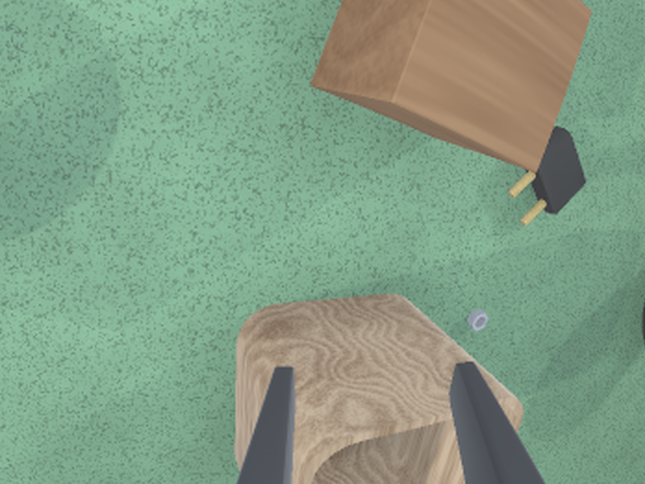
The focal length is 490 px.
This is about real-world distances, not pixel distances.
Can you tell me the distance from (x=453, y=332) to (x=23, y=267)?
20.1 centimetres

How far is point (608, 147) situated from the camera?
24.5 centimetres

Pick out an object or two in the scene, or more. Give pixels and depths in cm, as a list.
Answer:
- nut (477,319): 24.1 cm
- plug (553,175): 21.5 cm
- cube (456,38): 12.0 cm
- bin (349,399): 14.5 cm

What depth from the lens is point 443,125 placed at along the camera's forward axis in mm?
128

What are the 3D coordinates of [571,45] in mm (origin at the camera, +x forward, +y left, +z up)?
(135, -80, 63)

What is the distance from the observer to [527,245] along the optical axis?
244mm

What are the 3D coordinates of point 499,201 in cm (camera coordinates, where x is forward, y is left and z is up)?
(22.5, -8.5, 2.0)

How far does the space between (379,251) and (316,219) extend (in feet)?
0.111

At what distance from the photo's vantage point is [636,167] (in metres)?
0.262

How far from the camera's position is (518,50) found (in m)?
0.128

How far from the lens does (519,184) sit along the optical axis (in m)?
0.216

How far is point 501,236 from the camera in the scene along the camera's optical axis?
23.4cm

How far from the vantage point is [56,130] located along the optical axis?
14.3cm

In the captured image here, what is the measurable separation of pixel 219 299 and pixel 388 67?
4.34 inches
